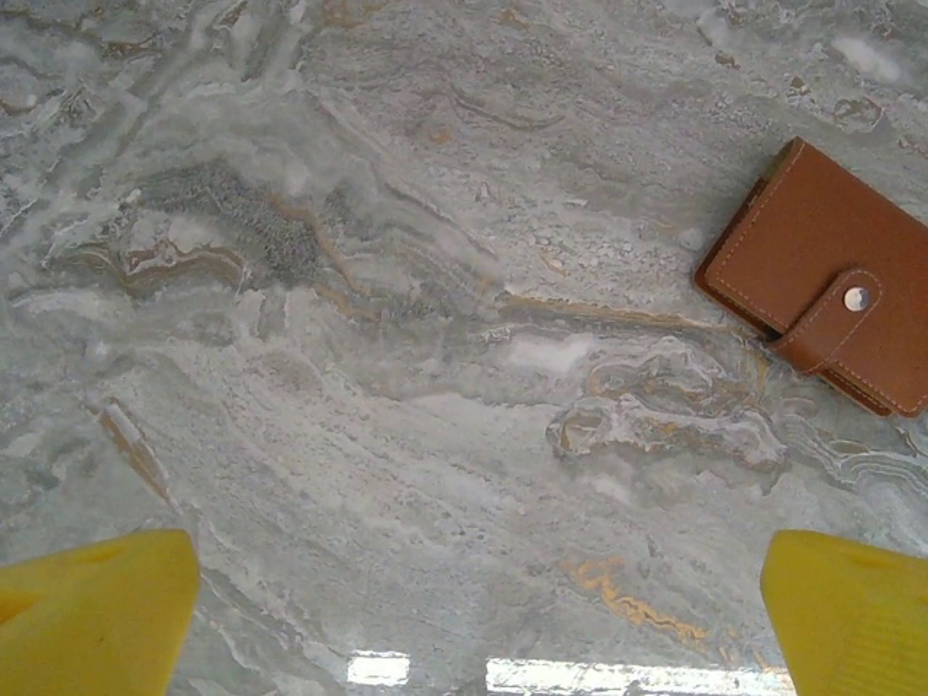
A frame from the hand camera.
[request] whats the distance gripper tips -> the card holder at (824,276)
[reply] approximately 20.9 cm
